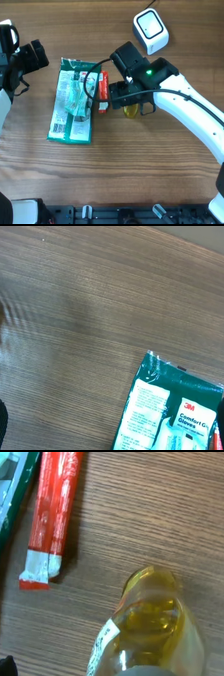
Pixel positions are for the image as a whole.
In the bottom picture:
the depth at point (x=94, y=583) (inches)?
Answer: 8.8
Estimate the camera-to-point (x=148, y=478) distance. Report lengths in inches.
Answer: 8.2
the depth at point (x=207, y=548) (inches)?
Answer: 8.1
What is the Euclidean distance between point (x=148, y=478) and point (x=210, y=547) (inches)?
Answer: 2.9
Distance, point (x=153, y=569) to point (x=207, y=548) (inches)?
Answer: 1.8
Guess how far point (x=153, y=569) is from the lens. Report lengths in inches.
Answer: 8.4
